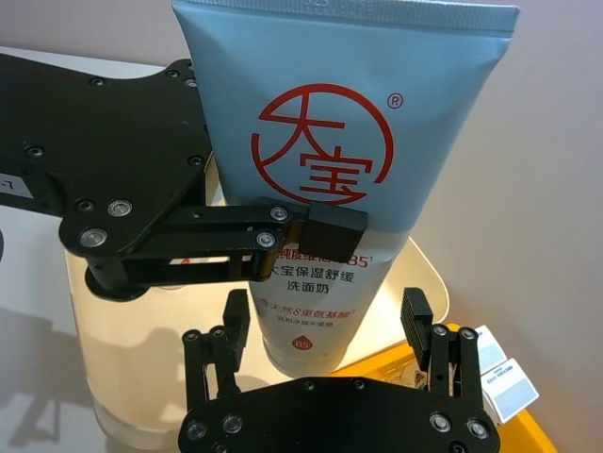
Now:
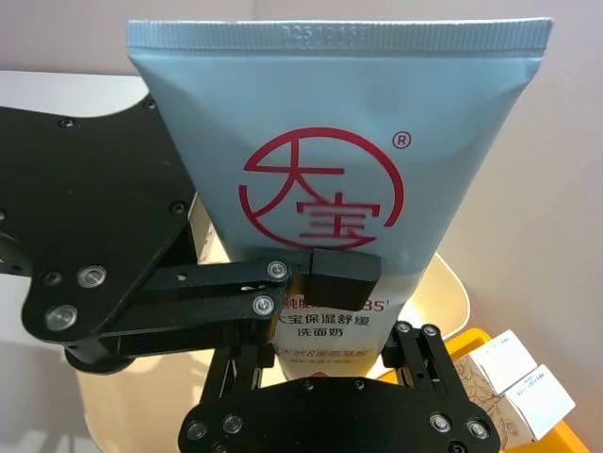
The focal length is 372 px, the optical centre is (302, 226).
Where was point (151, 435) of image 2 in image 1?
[140, 404]
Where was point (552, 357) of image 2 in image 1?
[521, 352]
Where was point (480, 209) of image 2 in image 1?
[464, 212]
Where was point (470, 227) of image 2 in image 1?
[454, 228]
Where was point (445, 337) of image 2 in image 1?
hidden
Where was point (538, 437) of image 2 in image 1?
[503, 421]
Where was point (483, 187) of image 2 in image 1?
[468, 190]
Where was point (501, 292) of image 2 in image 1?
[479, 290]
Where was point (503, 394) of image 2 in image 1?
hidden
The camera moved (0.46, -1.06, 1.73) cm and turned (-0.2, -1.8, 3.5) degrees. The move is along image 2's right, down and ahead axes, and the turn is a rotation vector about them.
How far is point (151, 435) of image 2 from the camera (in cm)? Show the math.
Same point in image 1: (140, 404)
Lens distortion: small
With the camera's turn undone = (140, 404) rotated by (0.2, 1.8, -3.5) degrees = (165, 409)
Shift in y = 409 - 435 = -26 px
Pixels from centre = 409 - 226 = 183 px
Depth = (focal length * move down - pixels from centre * move ahead) / shift = (372 * (-1.06) - 183 * 1.73) / (-26) = (-394.32 - 316.59) / (-26) = -710.91 / (-26) = 27.3 cm
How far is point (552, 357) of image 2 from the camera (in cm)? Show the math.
Same point in image 1: (521, 352)
Lens distortion: small
With the camera's turn undone = (521, 352) rotated by (0.2, 1.8, -3.5) degrees = (544, 339)
Shift in y = 339 - 357 = -18 px
Pixels from centre = 339 - 226 = 113 px
Depth = (focal length * move down - pixels from centre * move ahead) / shift = (372 * (-1.06) - 113 * 1.73) / (-18) = (-394.32 - 195.49) / (-18) = -589.81 / (-18) = 32.8 cm
